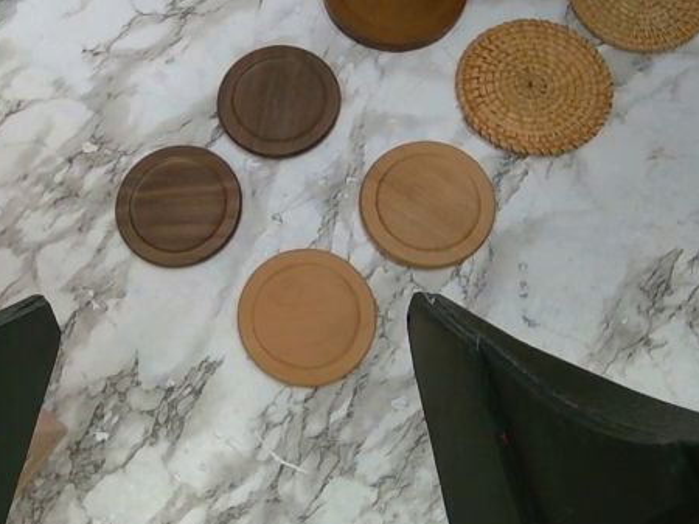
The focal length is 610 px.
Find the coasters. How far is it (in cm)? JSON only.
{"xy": [429, 204], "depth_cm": 41.1}
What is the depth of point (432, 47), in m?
0.450
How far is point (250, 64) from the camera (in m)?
0.454
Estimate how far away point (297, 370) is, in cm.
38.9
